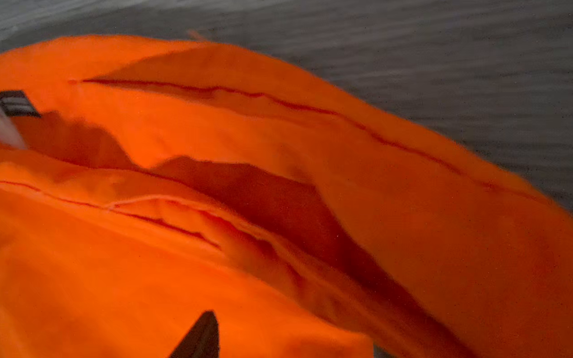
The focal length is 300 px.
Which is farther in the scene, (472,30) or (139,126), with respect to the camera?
(139,126)

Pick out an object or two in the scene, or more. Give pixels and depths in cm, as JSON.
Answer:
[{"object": "small black label", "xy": [13, 103], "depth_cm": 15.4}]

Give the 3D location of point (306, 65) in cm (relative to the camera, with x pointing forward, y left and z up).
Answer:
(9.0, -0.6, 3.2)

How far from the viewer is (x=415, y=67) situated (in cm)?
7.7

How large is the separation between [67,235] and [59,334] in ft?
0.186

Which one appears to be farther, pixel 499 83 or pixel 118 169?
pixel 118 169

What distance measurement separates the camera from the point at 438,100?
0.077 metres

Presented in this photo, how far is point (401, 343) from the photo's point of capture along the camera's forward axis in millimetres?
80

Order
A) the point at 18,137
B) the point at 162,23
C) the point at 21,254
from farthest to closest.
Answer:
the point at 21,254 > the point at 18,137 > the point at 162,23

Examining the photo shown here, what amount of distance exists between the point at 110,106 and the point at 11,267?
134 mm

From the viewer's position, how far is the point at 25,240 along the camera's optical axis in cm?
17.6

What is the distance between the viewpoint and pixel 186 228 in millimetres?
116

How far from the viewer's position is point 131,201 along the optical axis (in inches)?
4.55

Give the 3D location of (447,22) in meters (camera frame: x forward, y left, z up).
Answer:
(0.072, -0.040, 0.037)

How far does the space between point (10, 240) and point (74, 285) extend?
58mm

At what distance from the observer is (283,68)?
0.091 metres

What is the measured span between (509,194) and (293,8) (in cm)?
7.5

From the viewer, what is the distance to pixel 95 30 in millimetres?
124
